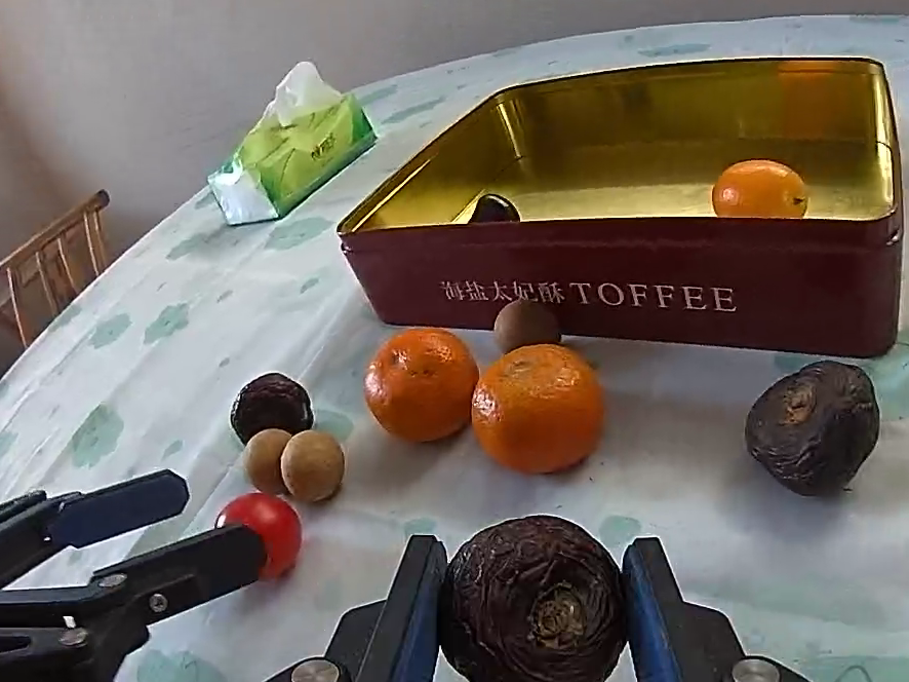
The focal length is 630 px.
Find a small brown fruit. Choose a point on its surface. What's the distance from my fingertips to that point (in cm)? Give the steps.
Where the fingertips would meet: at (540, 569), depth ≈ 12.9 cm
Small brown fruit: at (312, 458), depth ≈ 21.4 cm
Forward = object depth − fingertip depth = 21.4 − 12.9 = 8.5 cm
Right of the fingertips ≈ -8.0 cm
Down from the fingertips ≈ -1.4 cm
Total distance = √(forward² + right² + down²) = √(8.5² + (-8.0)² + (-1.4)²) = 11.8 cm
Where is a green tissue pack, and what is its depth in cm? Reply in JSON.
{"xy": [312, 129], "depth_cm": 49.2}
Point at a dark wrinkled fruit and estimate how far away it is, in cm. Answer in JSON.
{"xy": [535, 626], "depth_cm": 10.4}
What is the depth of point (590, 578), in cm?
10.9
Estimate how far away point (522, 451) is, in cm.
18.9
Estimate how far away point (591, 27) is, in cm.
72.8
